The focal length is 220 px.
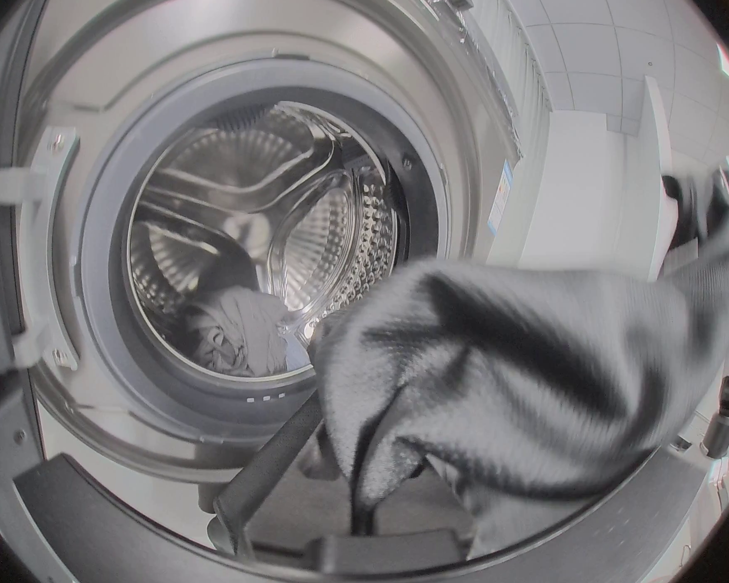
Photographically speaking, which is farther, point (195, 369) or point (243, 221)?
point (243, 221)

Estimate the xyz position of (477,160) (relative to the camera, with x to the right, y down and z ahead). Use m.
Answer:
(0.139, -0.158, 0.221)

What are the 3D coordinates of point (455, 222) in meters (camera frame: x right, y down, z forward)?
(0.112, -0.084, 0.249)

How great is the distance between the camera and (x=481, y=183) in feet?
0.800

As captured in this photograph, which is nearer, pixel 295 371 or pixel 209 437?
pixel 209 437

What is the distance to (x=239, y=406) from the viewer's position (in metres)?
0.183

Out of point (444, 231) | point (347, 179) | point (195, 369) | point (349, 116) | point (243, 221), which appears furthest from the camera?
point (347, 179)

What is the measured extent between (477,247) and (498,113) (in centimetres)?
19.4

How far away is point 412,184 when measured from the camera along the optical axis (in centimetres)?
20.5

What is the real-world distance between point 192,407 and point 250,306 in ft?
0.463

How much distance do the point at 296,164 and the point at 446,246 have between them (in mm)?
321

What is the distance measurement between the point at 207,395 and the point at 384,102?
28.8 cm

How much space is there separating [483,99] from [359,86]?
18.5cm

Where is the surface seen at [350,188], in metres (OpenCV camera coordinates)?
(-0.032, -0.240, 0.470)

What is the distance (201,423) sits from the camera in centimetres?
13.7

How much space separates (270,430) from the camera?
187 millimetres

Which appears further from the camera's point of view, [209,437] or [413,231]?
[413,231]

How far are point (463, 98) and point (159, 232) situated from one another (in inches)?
18.41

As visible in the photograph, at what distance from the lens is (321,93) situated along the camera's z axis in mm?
103

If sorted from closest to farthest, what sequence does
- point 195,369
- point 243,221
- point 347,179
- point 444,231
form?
point 195,369
point 444,231
point 243,221
point 347,179

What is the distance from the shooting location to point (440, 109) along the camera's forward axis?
6.32 inches

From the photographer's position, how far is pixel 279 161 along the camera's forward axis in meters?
0.344

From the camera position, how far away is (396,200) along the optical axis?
242mm
